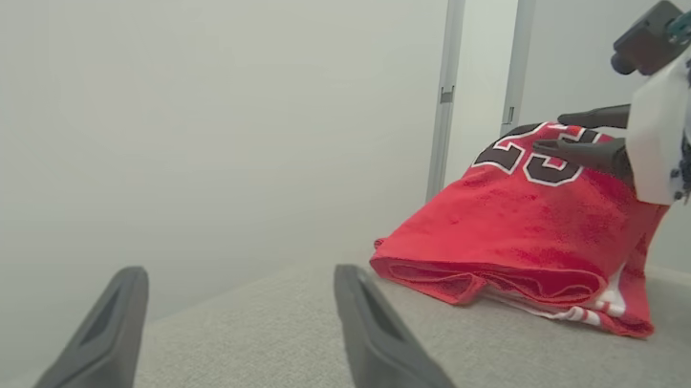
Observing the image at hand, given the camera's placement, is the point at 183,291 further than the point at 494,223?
Yes

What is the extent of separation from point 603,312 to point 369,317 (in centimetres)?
34.3

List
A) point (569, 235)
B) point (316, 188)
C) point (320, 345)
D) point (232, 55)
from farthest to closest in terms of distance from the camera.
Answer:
1. point (316, 188)
2. point (232, 55)
3. point (569, 235)
4. point (320, 345)

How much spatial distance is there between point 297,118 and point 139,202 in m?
0.30

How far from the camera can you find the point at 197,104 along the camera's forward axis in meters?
0.61

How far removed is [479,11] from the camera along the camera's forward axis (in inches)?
43.80

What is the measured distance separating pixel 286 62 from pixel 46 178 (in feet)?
1.29

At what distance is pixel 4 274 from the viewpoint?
45.3cm

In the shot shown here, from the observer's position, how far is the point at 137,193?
566 mm

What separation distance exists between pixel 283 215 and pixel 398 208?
355mm

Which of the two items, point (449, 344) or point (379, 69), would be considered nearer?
point (449, 344)

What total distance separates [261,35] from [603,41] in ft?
2.15

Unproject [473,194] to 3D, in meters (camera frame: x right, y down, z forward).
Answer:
(0.108, 0.001, 0.443)

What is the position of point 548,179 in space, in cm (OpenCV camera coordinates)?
(15.8, -1.1, 41.8)

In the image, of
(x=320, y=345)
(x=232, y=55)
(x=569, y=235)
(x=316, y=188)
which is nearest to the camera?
(x=320, y=345)

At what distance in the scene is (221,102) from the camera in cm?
64.7

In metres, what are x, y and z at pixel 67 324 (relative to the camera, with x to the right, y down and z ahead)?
(-0.336, 0.160, 0.523)

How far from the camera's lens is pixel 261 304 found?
1.282 ft

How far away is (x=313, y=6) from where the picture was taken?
0.75 m

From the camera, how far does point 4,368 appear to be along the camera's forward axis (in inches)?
18.50

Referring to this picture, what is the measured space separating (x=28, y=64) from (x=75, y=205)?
162 millimetres

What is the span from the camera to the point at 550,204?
0.41 metres
